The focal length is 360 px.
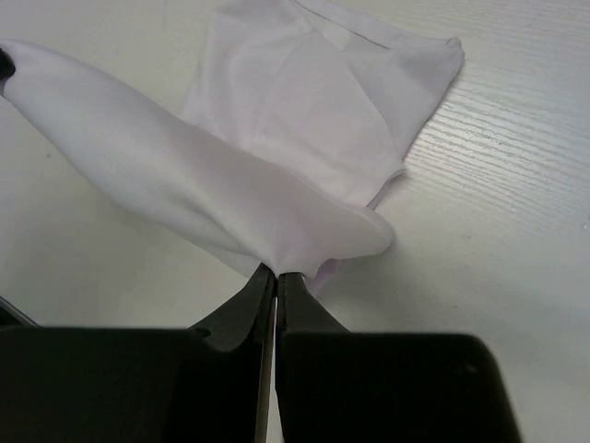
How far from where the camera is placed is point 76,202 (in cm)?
41.1

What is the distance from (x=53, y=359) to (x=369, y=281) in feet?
0.889

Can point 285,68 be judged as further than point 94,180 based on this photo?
Yes

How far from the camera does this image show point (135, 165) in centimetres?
15.6

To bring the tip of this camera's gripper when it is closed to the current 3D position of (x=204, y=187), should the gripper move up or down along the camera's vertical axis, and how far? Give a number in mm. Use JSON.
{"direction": "up", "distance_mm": 32}

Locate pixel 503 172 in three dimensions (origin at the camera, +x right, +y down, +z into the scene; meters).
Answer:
(0.145, -0.038, 0.248)

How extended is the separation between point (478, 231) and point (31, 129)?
1.642 ft

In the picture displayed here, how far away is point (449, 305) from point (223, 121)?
0.246 metres

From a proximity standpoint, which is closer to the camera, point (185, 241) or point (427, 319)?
point (427, 319)

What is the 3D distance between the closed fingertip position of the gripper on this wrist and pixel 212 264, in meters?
0.209

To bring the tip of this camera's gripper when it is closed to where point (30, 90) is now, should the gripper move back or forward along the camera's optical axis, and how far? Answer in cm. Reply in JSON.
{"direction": "forward", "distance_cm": 3.1}

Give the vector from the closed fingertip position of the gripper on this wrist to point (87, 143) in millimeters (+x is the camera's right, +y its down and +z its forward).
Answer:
(-90, -55, 16)

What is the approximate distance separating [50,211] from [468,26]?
47.0 cm

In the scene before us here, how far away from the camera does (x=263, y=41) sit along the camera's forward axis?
311 millimetres

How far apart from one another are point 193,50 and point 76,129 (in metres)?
0.209

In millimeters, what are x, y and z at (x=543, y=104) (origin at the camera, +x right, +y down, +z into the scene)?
(165, -81, 237)

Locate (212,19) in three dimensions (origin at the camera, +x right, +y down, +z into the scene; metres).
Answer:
(-0.076, -0.190, 0.329)

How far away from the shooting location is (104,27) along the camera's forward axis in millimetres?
379

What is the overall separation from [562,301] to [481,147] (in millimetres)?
117

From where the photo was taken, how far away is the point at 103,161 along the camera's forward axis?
163mm

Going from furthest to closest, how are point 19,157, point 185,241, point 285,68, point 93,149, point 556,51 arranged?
point 19,157 → point 185,241 → point 285,68 → point 556,51 → point 93,149

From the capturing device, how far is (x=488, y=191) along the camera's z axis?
0.829 ft

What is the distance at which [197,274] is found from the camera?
35.2 cm

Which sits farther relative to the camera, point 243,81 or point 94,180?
point 243,81

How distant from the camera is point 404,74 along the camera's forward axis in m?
0.269

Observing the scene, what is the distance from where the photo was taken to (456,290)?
26.4cm

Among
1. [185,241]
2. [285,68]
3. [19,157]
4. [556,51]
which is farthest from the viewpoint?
[19,157]
